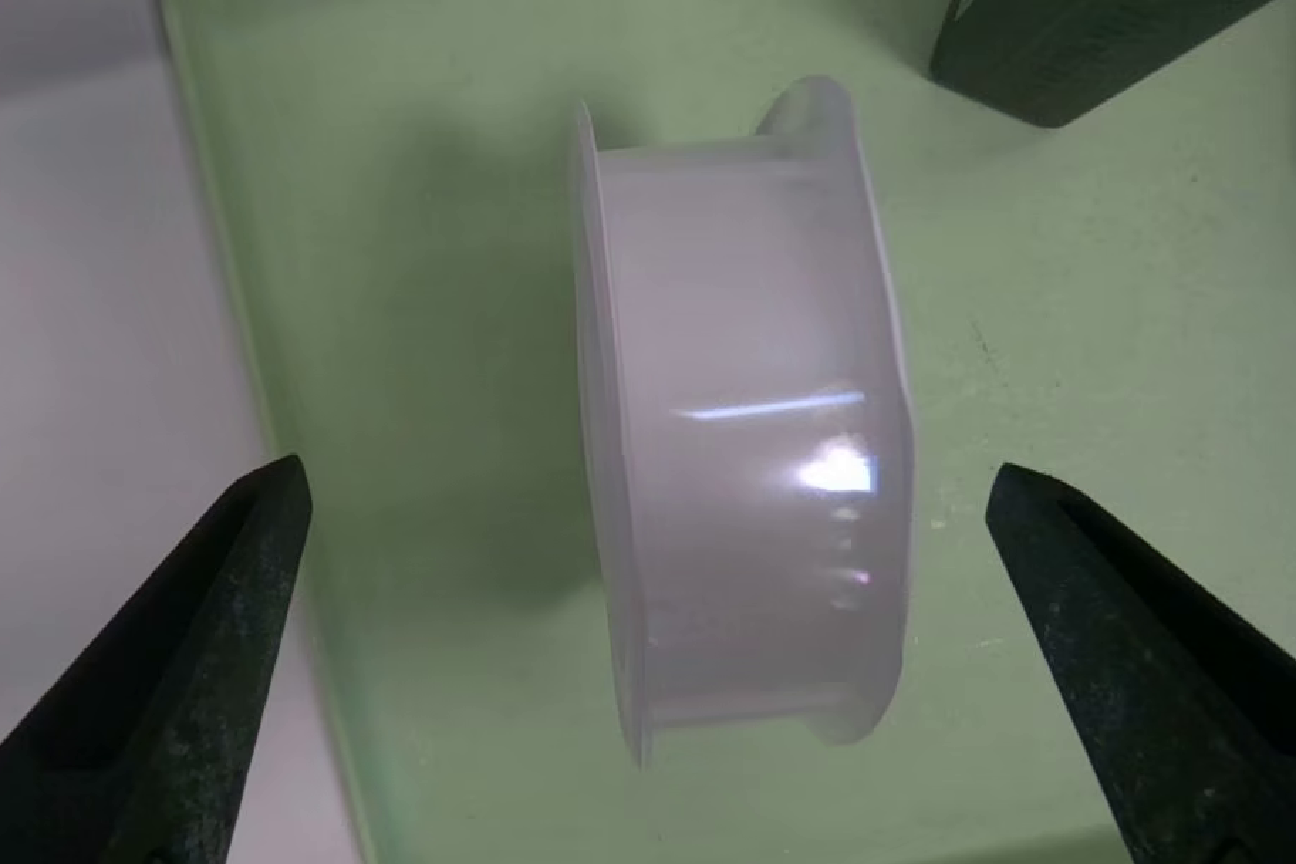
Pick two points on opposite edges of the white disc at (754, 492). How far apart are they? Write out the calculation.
Actual size ≈ 7.7 cm
Edges: (712, 141), (782, 718)
Size in pixels = √((782 − 712)² + (718 − 141)²) = 581 px
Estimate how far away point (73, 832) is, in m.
0.07
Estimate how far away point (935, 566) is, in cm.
20.9
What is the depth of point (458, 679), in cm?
21.3
